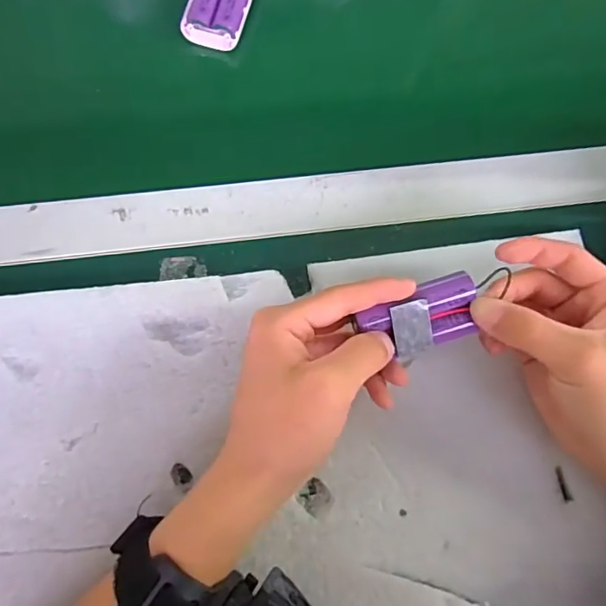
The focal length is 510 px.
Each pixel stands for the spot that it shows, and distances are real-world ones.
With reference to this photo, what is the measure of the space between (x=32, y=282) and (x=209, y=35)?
213mm

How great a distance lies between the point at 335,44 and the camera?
451 mm

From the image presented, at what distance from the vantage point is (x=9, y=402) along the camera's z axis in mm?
290

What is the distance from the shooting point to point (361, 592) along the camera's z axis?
0.278 meters

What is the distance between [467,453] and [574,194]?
0.620ft

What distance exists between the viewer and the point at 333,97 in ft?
1.570

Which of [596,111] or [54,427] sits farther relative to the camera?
[596,111]

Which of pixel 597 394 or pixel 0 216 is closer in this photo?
pixel 597 394

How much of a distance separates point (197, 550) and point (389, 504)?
0.393ft

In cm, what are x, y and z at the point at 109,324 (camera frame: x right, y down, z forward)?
(-11.9, 1.2, 30.4)

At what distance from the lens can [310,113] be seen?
483 millimetres

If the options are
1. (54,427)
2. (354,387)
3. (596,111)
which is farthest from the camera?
(596,111)

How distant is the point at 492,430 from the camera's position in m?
0.314

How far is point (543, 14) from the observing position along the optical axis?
0.454m

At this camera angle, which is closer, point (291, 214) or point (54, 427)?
point (54, 427)

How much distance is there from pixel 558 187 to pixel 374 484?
0.234 m

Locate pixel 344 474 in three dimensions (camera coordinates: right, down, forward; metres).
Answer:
(0.022, 0.097, 0.301)

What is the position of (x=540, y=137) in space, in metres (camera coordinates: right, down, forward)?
(0.208, -0.149, 0.449)

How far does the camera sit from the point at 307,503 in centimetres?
30.2

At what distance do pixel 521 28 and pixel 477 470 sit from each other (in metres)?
0.395

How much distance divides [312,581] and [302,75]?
1.345 feet

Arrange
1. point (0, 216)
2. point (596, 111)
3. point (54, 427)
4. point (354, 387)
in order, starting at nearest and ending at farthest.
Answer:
1. point (354, 387)
2. point (54, 427)
3. point (0, 216)
4. point (596, 111)

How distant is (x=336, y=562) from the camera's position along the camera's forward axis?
0.946 feet
